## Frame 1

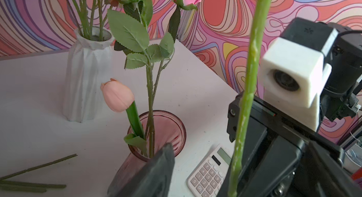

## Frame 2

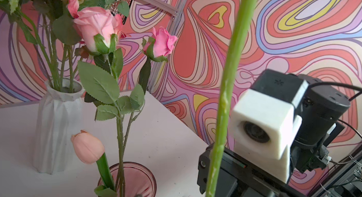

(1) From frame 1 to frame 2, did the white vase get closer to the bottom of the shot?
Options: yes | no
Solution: yes
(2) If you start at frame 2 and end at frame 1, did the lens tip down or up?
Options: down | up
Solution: down
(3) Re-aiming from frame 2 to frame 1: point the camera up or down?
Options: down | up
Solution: down
